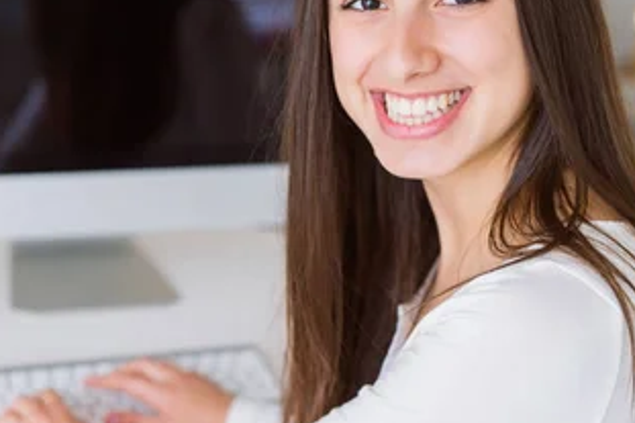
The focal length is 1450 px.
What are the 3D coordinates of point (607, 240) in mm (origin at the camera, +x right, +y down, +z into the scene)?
(201, 20, 1019)

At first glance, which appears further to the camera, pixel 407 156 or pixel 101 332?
pixel 101 332

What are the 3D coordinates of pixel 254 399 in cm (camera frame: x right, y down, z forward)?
(-6, 17, 130)

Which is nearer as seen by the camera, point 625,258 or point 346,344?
point 625,258

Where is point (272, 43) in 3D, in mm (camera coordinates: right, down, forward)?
(-49, -184, 1589)

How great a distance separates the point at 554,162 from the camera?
105 centimetres

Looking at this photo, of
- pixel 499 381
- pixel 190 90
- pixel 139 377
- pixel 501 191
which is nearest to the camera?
pixel 499 381

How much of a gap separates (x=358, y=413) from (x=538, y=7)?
0.30 metres

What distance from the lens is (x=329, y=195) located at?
1.20 m

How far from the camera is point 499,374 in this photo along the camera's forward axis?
0.92m

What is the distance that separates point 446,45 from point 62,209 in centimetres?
65

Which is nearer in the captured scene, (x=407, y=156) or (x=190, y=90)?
(x=407, y=156)

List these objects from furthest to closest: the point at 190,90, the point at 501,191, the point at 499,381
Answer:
the point at 190,90
the point at 501,191
the point at 499,381

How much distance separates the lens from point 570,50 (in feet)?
3.28

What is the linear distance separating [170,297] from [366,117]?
0.55 metres

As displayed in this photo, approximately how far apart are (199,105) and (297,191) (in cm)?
40

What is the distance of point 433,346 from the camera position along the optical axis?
96cm

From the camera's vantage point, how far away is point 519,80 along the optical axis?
3.33ft

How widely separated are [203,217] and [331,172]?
0.42m

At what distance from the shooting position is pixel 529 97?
40.4 inches

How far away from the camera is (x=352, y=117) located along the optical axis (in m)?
1.13

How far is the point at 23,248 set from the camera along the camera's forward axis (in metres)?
1.69

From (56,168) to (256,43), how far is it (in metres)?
0.26
